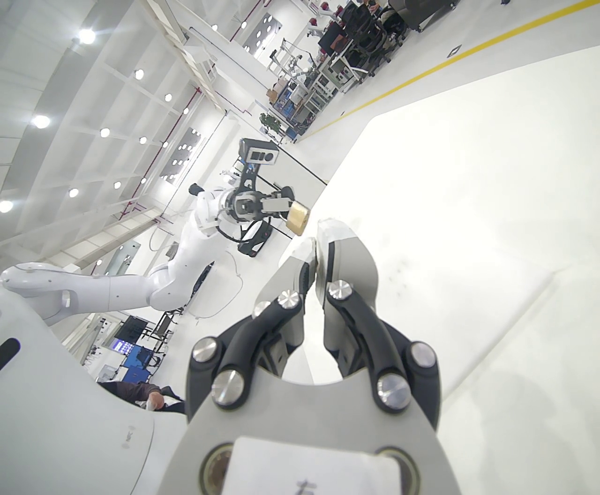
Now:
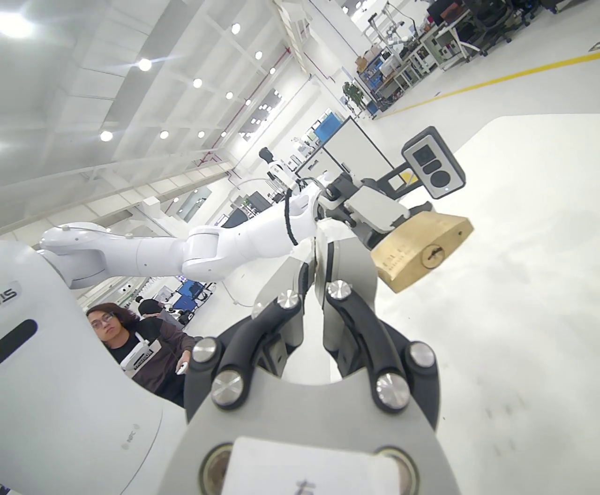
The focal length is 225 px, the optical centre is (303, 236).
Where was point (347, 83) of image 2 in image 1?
[263, 114]
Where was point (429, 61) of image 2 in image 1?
[330, 87]
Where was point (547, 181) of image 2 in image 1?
[398, 150]
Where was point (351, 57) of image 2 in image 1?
[262, 91]
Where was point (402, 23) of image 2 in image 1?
[300, 57]
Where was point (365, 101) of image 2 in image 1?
[284, 128]
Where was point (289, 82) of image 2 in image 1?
[206, 119]
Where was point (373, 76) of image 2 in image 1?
[286, 105]
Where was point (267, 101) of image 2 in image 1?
[186, 141]
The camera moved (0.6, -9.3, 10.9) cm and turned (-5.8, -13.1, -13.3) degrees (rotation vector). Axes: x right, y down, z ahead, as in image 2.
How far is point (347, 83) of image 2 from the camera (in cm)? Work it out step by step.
Match in image 1: (263, 114)
Lens distortion: small
Without the rotation = (263, 114) rotated by (5.8, 13.1, 13.3) degrees = (347, 82)
Parallax in y = 82 - 83 = -1 px, too small to triangulate
Depth by eye ~ 561.6 cm
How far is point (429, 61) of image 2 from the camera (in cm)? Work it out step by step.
Match in image 1: (330, 87)
Lens distortion: too large to triangulate
Depth by eye ~ 492.1 cm
